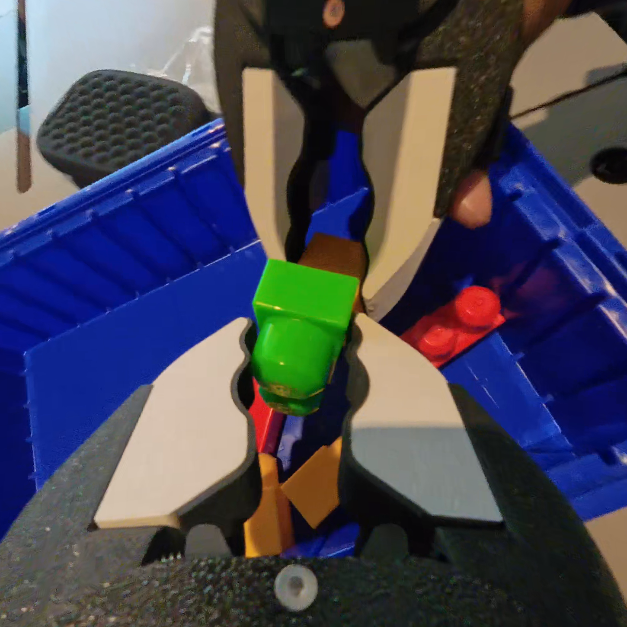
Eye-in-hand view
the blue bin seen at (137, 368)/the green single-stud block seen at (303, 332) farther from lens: the blue bin
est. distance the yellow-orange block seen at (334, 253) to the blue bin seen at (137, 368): 8.7 in
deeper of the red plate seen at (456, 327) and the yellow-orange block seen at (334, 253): the red plate
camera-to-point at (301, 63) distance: 5.0 in
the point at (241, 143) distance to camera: 5.7 in
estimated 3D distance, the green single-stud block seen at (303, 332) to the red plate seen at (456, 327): 6.2 in
